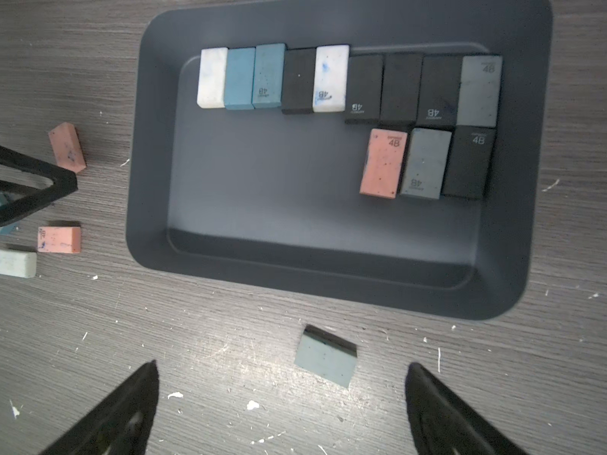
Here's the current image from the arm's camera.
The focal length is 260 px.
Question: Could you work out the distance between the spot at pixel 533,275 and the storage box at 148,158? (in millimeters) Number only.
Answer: 299

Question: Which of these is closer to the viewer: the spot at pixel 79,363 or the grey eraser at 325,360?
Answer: grey eraser at 325,360

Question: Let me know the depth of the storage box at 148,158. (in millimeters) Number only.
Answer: 204

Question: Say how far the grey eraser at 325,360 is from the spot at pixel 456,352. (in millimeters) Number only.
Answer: 96

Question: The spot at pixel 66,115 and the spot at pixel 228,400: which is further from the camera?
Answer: spot at pixel 66,115

